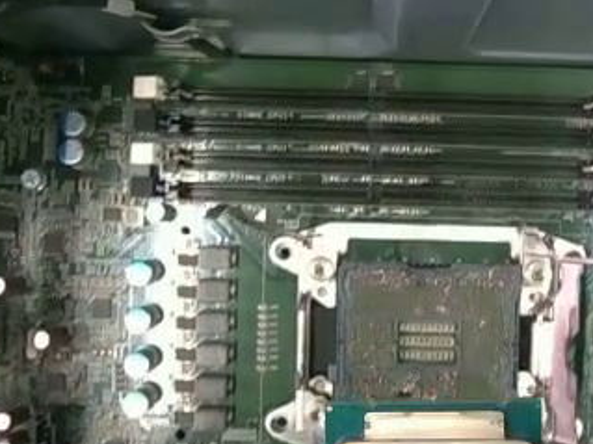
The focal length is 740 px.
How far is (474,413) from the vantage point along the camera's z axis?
152mm

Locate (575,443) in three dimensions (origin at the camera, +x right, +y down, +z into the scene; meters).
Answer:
(0.091, 0.072, 0.231)

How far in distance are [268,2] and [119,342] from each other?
12.2 cm

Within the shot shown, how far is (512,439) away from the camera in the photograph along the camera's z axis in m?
0.149

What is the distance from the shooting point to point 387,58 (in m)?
0.240

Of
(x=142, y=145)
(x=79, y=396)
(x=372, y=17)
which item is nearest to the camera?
(x=372, y=17)

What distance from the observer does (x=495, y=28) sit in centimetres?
20.3

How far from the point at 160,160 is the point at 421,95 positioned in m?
0.085

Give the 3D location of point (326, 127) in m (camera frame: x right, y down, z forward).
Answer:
(0.010, -0.031, 0.241)

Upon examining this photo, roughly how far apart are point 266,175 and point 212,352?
59 mm

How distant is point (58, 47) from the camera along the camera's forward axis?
0.798 feet

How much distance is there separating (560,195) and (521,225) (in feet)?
0.053

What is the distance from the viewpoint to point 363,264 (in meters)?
0.238

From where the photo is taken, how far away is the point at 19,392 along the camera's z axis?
0.253 m

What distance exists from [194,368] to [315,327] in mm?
42

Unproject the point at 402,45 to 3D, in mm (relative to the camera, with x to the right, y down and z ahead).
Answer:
(33, -54, 224)

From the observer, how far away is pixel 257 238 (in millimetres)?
245

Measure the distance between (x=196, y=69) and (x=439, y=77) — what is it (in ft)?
0.262

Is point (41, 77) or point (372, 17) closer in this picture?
point (372, 17)

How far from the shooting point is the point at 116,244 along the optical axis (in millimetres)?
250

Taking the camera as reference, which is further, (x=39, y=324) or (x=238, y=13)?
(x=39, y=324)

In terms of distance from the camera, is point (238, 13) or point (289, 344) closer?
point (238, 13)

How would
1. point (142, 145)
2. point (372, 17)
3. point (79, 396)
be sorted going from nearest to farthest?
point (372, 17), point (142, 145), point (79, 396)
